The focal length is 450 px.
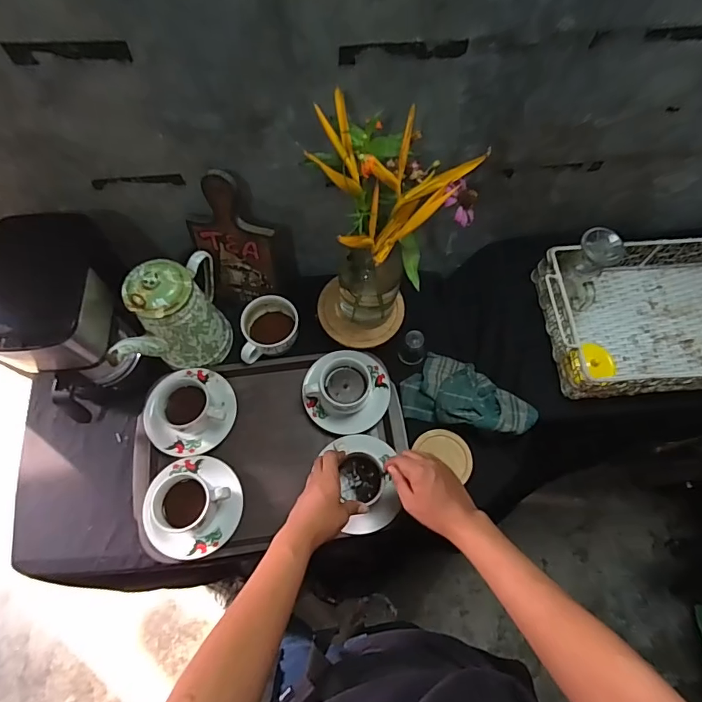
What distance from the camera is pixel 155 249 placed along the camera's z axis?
27.90 inches

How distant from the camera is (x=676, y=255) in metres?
0.791

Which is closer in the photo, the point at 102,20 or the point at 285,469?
the point at 102,20

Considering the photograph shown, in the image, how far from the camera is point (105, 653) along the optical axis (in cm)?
115.4

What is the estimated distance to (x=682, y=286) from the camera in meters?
0.807

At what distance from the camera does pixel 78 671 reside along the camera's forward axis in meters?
1.139

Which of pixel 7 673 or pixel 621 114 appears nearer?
pixel 621 114

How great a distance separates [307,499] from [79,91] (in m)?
0.535

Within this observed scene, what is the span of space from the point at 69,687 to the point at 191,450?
36.20 inches

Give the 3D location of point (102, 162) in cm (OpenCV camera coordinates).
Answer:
(-31.4, -23.9, 56.4)

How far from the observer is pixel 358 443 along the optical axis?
696mm

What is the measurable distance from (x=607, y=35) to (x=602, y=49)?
0.016 m

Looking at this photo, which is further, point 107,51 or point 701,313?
point 701,313

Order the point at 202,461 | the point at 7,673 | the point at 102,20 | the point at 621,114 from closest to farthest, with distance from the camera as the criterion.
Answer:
the point at 102,20 → the point at 621,114 → the point at 202,461 → the point at 7,673

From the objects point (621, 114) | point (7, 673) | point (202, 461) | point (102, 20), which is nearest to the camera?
point (102, 20)

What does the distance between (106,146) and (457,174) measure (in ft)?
1.395

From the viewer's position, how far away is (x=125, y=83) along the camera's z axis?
1.574ft

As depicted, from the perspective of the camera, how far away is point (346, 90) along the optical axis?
0.520m

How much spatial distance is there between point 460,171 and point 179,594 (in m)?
1.293

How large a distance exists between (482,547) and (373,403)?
303mm

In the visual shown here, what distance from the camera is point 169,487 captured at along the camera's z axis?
653mm

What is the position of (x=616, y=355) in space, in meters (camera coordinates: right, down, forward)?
(0.455, 0.008, 0.762)

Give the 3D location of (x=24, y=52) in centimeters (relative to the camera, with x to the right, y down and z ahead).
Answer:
(-31.8, -29.1, 43.4)
